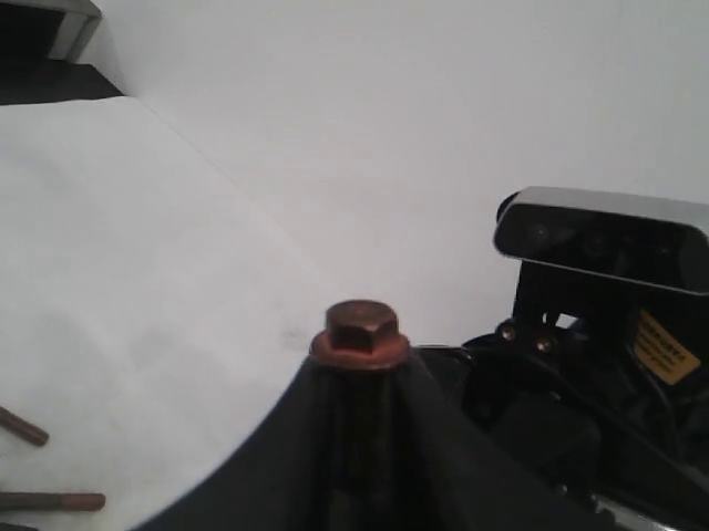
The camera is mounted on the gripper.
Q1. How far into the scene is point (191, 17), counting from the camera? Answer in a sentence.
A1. From the viewpoint of this photo, point (191, 17) is 68.8 cm away.

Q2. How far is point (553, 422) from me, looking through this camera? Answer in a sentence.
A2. The range from the camera to point (553, 422) is 18.7 cm.

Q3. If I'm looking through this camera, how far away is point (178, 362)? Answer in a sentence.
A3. Point (178, 362) sits 46.8 cm from the camera.

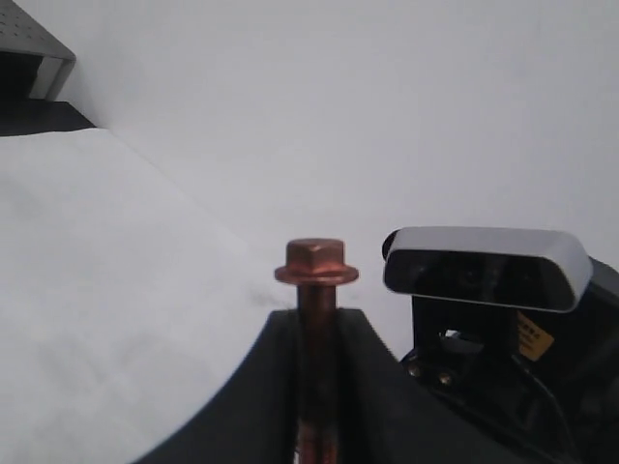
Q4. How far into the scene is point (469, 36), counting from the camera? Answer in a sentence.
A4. From the viewpoint of this photo, point (469, 36) is 54.3 cm away.

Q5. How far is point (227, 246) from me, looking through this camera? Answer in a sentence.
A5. The range from the camera to point (227, 246) is 68.8 cm.

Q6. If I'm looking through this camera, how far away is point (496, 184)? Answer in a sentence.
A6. Point (496, 184) sits 56.6 cm from the camera.

